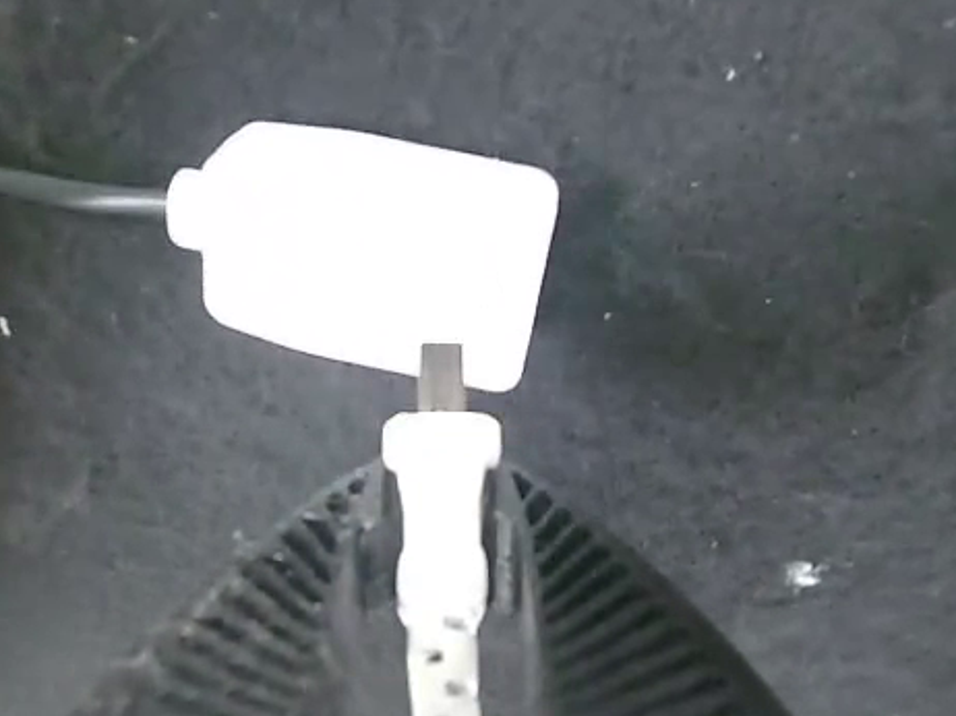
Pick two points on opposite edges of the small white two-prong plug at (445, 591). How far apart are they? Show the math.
Real span ≈ 1.2 cm
Edge pixels: (396, 591), (489, 591)
Span in the image = 489 - 396 = 93 px
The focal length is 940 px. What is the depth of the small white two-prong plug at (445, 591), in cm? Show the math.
Distance from the camera = focal length · real span / span in the image = 940 · 1.2 / 93 = 12.1 cm
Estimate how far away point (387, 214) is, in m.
0.130
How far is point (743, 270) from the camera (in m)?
0.146
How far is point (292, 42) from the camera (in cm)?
13.0
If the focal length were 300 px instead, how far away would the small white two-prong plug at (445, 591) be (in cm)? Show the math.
Distance from the camera = focal length · real span / span in the image = 300 · 1.2 / 93 = 3.9 cm
